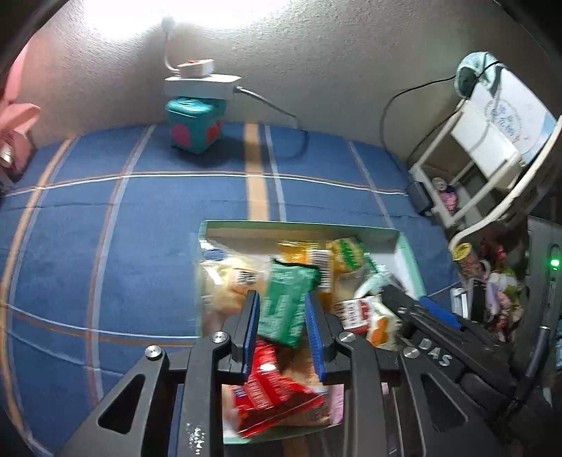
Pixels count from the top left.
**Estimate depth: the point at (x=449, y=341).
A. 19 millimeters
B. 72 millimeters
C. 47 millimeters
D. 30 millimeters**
B

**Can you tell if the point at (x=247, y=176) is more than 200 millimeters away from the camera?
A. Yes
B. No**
A

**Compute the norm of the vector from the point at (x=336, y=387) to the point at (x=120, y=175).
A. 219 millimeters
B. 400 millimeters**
B

